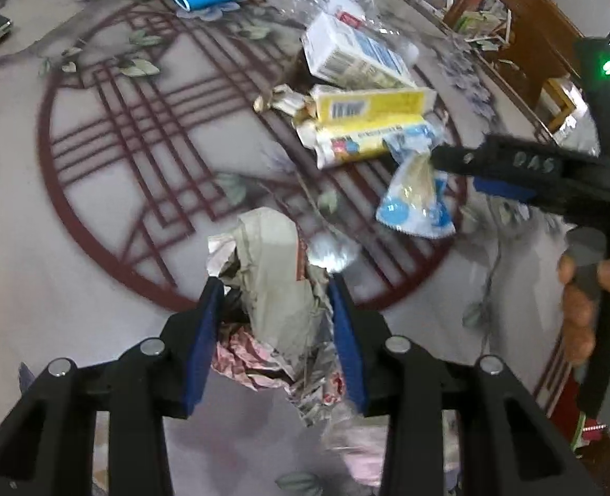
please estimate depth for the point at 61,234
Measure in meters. 0.169 meters
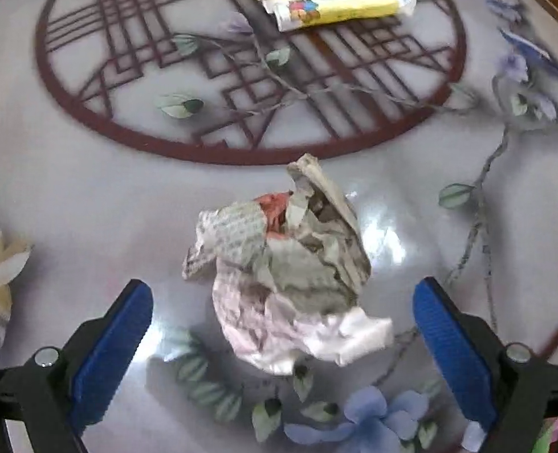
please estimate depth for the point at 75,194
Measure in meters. 0.186 meters
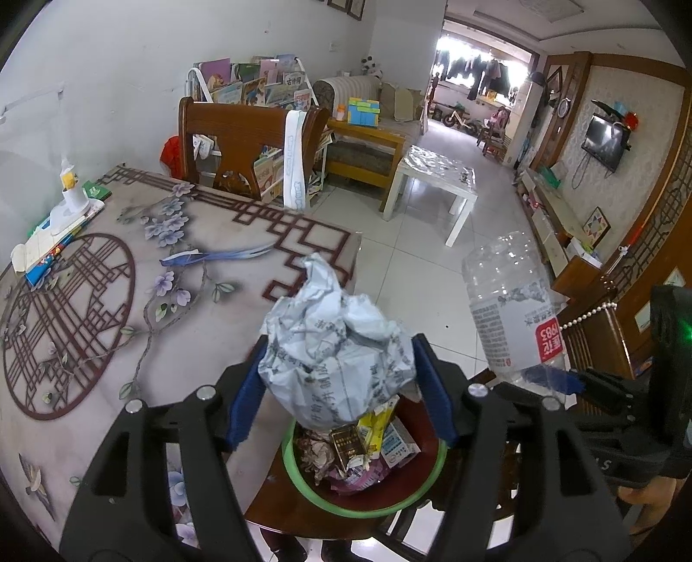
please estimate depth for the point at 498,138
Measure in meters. 3.644 meters
